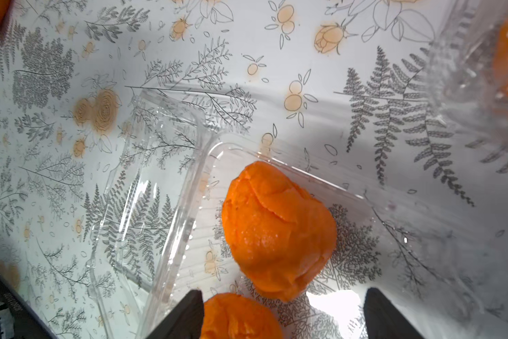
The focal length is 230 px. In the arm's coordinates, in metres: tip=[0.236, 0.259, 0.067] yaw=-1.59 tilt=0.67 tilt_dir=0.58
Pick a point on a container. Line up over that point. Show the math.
Container: at (410, 250)
Spot straight below the gripper: (297, 285)
Offset right in the picture ~ 0.053 m
Offset up in the picture ~ 0.013 m
Picture right, in the arm's axes = (cos(yaw), sin(yaw)) = (cos(-1.59), sin(-1.59)) = (-0.019, -1.000)
Picture up, in the arm's axes = (-sin(yaw), cos(yaw)) = (1.000, -0.019)
Move = offset right * picture right + offset up * picture up = 0.053 * (-0.019, -1.000) + 0.013 * (1.000, -0.019) = (0.012, -0.053) m
Target = tip + move = (0.236, 0.259) + (0.012, -0.053) = (0.248, 0.206) m
Length of the move = sqrt(0.012**2 + (-0.053)**2) = 0.054 m
Already lined up (within 0.02 m)? 0.054 >= 0.02, so no
